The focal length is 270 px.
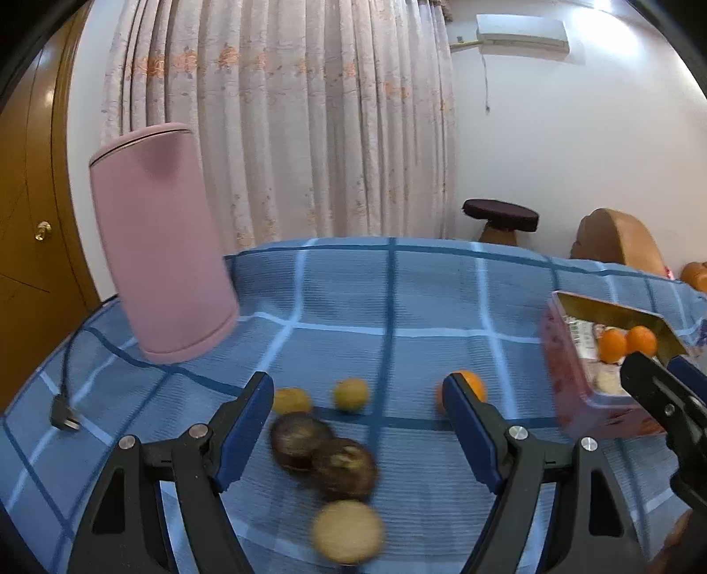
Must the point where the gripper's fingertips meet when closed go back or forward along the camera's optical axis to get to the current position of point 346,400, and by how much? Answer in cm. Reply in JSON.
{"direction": "forward", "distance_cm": 5.0}

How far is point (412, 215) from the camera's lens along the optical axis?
1843 mm

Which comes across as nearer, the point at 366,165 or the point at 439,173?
the point at 366,165

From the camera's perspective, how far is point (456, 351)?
235mm

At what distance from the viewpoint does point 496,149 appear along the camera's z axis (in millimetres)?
1891

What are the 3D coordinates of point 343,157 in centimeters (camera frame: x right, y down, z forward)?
(-5.6, -69.8, 116.0)

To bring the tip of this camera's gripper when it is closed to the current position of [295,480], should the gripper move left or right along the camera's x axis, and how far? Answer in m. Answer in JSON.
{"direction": "left", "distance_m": 0.037}

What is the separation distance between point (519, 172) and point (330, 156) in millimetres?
1786

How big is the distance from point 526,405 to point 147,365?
0.363m

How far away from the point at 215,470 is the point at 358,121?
4.474 feet

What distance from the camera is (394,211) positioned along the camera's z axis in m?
1.618

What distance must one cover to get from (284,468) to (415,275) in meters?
0.230

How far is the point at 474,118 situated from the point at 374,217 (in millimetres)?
1569

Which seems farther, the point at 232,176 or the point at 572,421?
the point at 232,176

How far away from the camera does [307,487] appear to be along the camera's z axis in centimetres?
13.5

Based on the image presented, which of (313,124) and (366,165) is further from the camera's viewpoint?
(366,165)

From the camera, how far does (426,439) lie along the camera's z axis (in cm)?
16.3

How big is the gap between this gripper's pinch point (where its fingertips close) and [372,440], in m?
0.068

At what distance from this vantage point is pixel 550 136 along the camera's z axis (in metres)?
1.513

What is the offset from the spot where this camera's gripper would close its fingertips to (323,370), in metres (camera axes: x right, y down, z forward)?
(-0.027, 0.022, 0.095)

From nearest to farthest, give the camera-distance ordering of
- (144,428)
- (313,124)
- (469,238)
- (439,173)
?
(144,428)
(313,124)
(439,173)
(469,238)

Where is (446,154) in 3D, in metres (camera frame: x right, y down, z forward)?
(0.753, -1.242, 1.926)

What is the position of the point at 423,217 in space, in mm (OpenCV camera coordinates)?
(517, -663, 1964)

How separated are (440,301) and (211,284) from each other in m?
0.239

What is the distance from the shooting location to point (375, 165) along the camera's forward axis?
1.304 m

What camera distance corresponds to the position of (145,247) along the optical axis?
0.181 metres

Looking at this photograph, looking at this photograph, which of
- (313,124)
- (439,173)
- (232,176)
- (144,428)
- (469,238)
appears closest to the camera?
(144,428)
